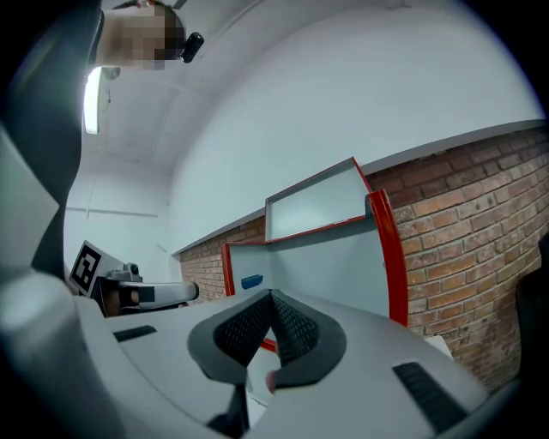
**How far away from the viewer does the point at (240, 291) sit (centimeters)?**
About 29.6 centimeters.

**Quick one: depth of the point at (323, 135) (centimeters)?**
About 42.4 centimeters.

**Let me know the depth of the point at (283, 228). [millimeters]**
About 437 millimeters.

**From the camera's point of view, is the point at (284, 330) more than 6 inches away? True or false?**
False.

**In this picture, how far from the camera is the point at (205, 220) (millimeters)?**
About 948 millimeters.

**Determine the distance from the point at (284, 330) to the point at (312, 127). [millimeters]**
About 614 millimeters.

